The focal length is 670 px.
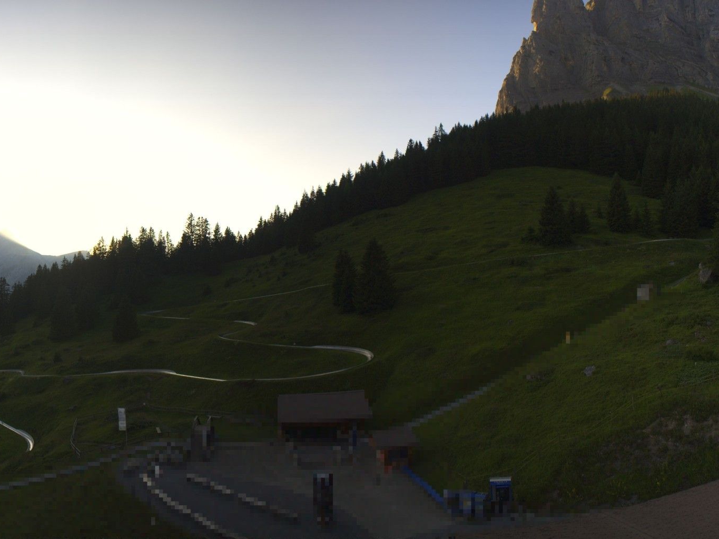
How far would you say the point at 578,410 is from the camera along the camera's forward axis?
152 feet

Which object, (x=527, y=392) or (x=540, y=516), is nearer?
(x=540, y=516)

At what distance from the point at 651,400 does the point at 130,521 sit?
1273 inches

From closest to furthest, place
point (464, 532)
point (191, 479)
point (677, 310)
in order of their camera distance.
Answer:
point (464, 532), point (191, 479), point (677, 310)

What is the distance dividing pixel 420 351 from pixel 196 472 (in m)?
27.5

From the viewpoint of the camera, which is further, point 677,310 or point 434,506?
point 677,310

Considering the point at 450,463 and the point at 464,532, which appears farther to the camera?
the point at 450,463

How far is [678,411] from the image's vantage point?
4243 centimetres

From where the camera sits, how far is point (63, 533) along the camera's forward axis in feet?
123

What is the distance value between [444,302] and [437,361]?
1879cm

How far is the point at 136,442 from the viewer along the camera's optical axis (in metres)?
52.0

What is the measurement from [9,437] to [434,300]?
49.6m

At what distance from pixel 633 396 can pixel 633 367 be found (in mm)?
5023

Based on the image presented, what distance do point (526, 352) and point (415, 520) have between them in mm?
26956

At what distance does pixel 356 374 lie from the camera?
62997 mm

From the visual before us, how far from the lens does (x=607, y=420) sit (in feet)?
144

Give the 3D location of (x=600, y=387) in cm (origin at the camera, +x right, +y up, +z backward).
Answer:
(1619, -812, -4903)

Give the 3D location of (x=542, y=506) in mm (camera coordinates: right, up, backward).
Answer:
(9670, -12843, -38126)

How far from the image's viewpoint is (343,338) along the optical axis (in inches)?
3012

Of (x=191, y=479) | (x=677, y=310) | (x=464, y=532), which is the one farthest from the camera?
(x=677, y=310)

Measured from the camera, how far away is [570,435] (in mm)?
43317

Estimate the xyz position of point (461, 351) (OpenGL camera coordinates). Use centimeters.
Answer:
(881, -740, -6228)

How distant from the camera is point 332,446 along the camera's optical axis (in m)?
50.1
